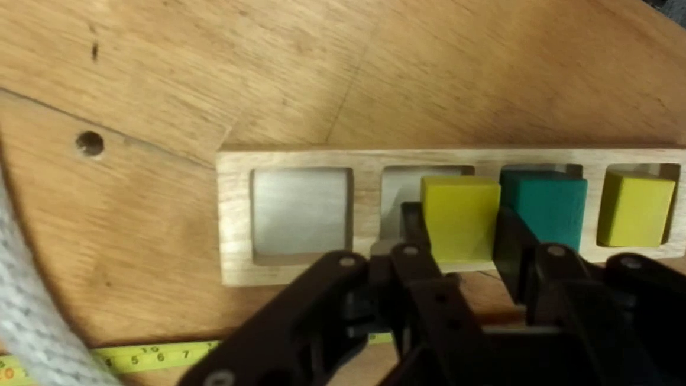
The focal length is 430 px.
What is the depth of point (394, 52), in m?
0.174
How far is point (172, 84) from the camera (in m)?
0.160
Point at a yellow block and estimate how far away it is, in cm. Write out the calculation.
Position in the image: (460, 221)
Opposite edges: (460, 176), (462, 260)
Size in the image = sqrt((462 - 460)^2 + (260 - 176)^2) = 84 px
True size ≈ 3.2 cm
Distance from the camera = focal length * true size / size in the image = 430 * 3.2 / 84 = 16.4 cm
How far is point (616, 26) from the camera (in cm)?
18.9
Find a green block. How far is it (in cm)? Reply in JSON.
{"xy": [554, 206], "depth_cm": 17.2}
